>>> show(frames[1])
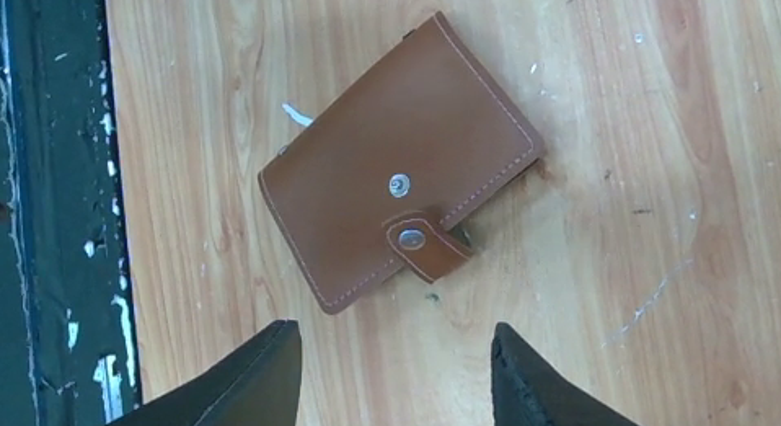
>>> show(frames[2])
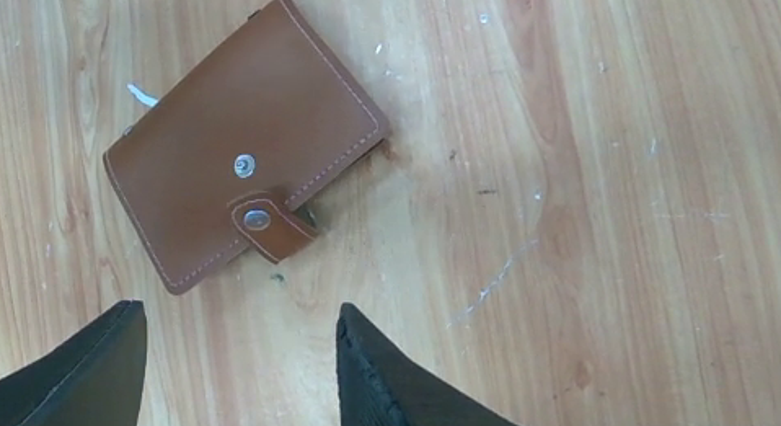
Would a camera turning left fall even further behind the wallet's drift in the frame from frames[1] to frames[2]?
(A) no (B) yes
A
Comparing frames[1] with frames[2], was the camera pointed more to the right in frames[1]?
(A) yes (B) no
B
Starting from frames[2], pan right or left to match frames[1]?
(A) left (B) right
A
